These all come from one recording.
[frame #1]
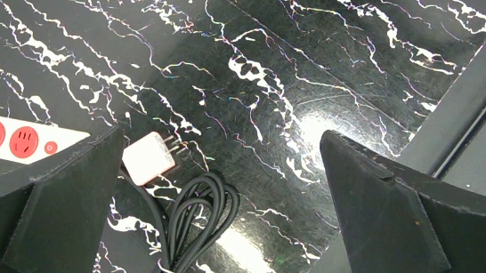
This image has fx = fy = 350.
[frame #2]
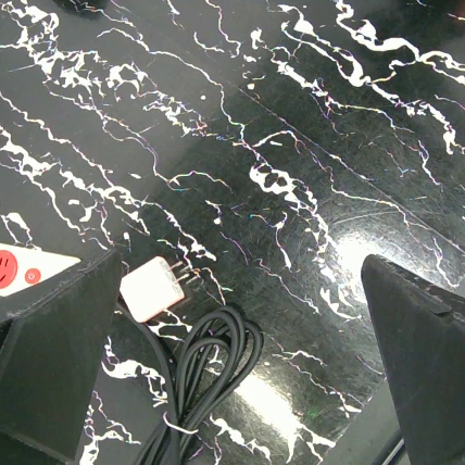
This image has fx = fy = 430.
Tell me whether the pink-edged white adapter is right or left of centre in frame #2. Left
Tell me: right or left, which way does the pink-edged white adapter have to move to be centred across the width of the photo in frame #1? Right
